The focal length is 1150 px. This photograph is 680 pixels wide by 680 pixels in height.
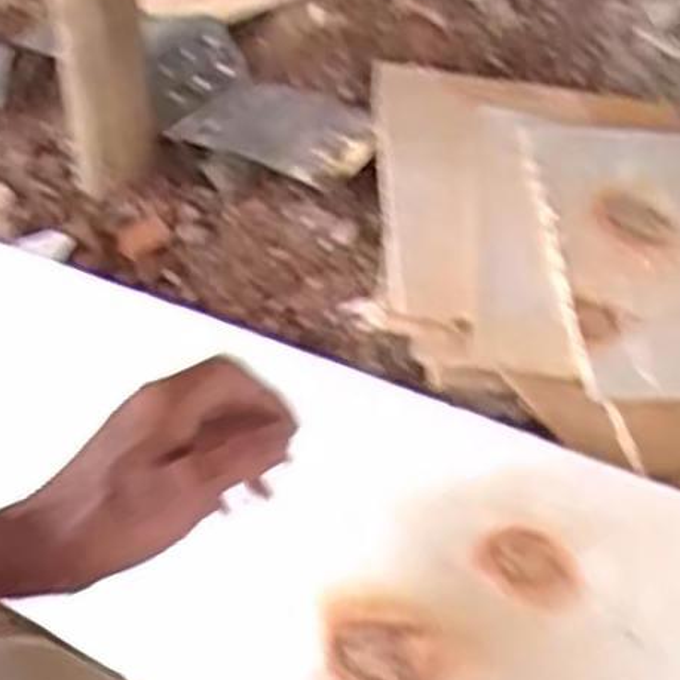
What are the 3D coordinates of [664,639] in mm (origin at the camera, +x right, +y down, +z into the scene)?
(154, 142, 534)

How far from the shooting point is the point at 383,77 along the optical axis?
0.785 metres

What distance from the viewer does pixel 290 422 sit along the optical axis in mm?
523

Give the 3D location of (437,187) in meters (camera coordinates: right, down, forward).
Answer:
(0.062, -0.095, 0.727)

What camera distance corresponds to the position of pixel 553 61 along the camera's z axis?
95.3 cm

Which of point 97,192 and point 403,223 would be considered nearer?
point 403,223

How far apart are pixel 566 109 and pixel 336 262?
194 mm

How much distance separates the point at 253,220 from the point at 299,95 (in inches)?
5.52

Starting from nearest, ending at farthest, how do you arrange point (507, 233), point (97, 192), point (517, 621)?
1. point (517, 621)
2. point (507, 233)
3. point (97, 192)

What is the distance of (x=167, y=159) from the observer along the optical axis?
88.4 cm

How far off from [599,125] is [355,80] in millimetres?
214

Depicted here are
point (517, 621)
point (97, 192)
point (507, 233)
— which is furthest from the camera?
point (97, 192)

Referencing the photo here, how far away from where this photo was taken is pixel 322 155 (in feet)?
2.912

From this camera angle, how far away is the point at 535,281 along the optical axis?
695 millimetres

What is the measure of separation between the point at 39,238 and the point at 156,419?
0.425 m

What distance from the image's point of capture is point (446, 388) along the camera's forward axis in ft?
2.317

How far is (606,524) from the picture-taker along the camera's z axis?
1.881 ft

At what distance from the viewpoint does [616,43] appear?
0.992m

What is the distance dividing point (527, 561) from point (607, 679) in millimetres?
71

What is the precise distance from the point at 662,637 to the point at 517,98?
0.408 meters

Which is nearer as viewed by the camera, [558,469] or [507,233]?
[558,469]

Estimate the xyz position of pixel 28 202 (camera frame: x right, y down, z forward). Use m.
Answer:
(-0.241, -0.106, 0.909)

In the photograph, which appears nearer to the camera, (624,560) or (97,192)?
(624,560)
